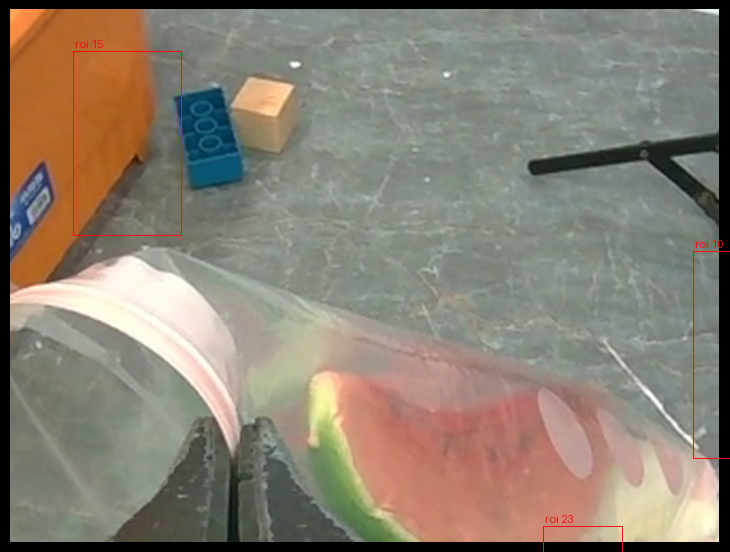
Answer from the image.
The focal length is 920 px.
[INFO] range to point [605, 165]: 51.3 cm
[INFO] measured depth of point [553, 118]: 57.1 cm
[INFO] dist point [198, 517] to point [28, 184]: 35.1 cm
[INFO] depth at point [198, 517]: 9.7 cm
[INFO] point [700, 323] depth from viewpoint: 47.2 cm
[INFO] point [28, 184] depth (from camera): 41.3 cm
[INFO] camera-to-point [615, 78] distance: 59.6 cm
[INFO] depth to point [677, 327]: 47.0 cm
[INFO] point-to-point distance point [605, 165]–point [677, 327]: 9.7 cm
